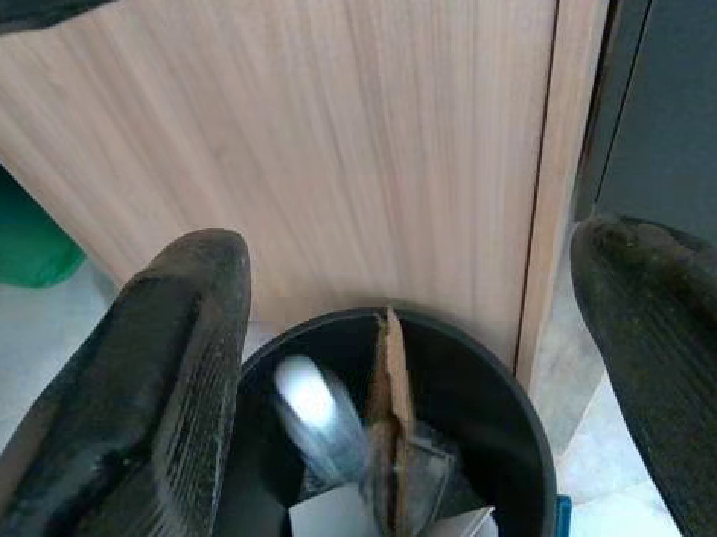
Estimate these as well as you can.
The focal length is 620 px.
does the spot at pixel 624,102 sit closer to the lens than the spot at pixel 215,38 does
No.
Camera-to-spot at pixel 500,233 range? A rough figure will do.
Approximately 18 inches.
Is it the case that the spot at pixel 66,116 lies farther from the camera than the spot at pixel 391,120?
Yes.
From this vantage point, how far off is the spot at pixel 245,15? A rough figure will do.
Approximately 14 inches.
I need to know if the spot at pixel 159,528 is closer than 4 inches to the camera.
Yes.
